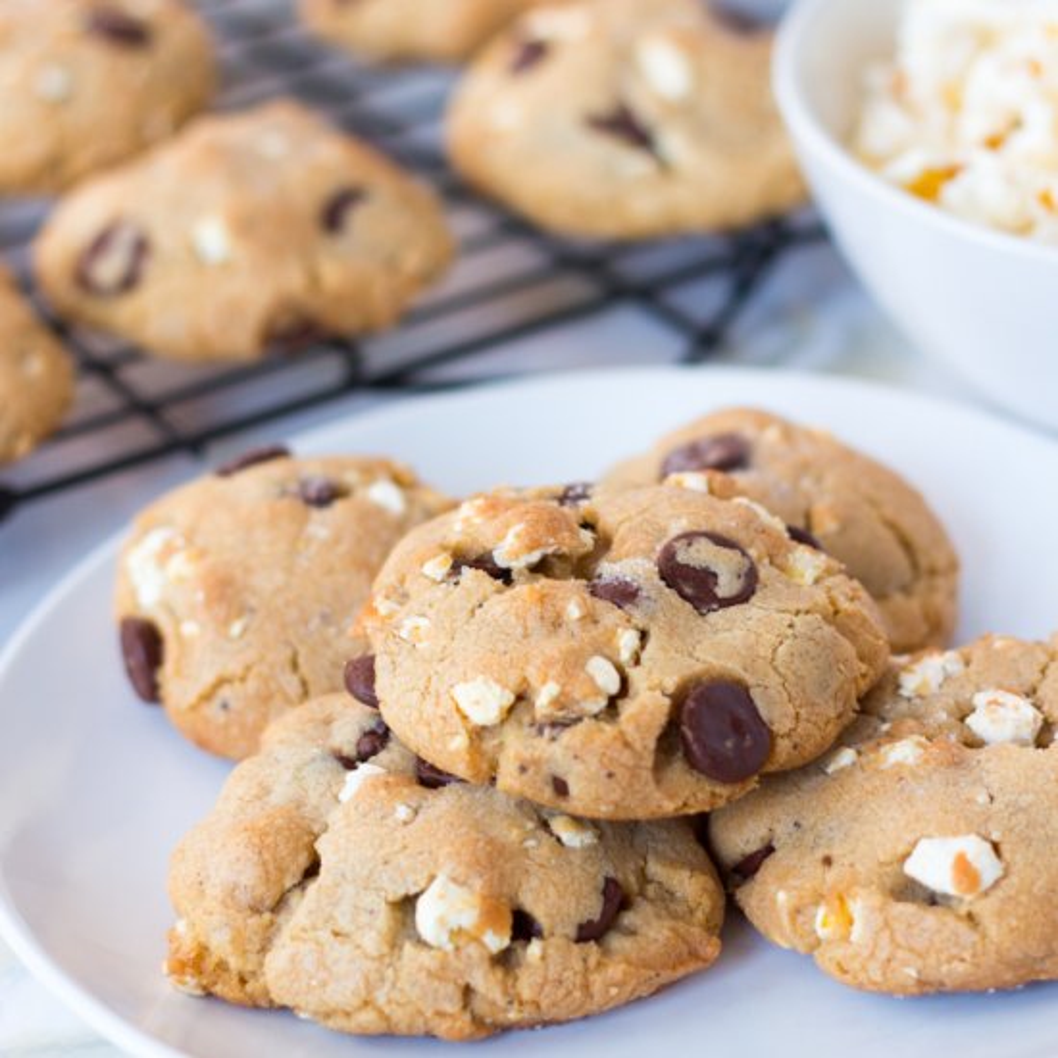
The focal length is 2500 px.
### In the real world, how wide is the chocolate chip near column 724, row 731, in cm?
Close to 1.0 centimetres.

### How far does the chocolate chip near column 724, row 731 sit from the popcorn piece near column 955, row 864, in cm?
About 3.2 centimetres, straight-line.

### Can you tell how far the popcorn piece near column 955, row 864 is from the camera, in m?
The popcorn piece near column 955, row 864 sits about 0.299 metres away.

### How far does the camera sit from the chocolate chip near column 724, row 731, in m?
0.302 metres, roughly.

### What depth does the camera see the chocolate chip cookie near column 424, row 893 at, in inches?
12.0 inches or so.

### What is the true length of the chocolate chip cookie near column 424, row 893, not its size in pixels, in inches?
About 2.7 inches, I think.

